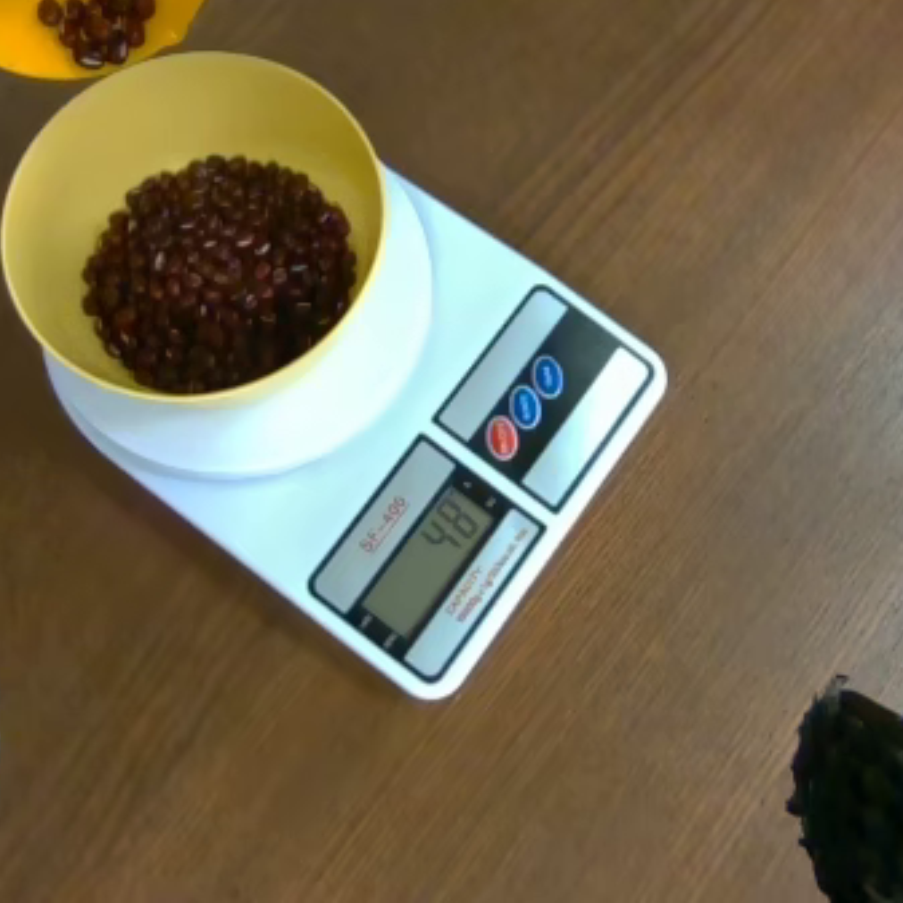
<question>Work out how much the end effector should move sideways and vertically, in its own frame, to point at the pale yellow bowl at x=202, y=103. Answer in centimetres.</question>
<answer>left: 7.1 centimetres, then up: 3.9 centimetres</answer>
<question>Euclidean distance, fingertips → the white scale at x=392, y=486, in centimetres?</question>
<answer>approximately 21.3 centimetres</answer>
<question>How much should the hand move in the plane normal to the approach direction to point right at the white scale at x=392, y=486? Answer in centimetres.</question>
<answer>left: 0.6 centimetres, then down: 8.4 centimetres</answer>
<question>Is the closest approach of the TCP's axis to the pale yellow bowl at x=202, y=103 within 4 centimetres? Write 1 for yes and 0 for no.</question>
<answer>0</answer>
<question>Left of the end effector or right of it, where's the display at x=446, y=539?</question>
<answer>right</answer>
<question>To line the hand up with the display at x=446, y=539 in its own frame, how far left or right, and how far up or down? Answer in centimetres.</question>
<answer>right: 1.3 centimetres, then down: 9.9 centimetres</answer>
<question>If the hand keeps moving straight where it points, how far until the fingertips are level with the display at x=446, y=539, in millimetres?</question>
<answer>approximately 186 millimetres</answer>
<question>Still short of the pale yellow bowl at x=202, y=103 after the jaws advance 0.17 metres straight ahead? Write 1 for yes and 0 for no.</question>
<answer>1</answer>
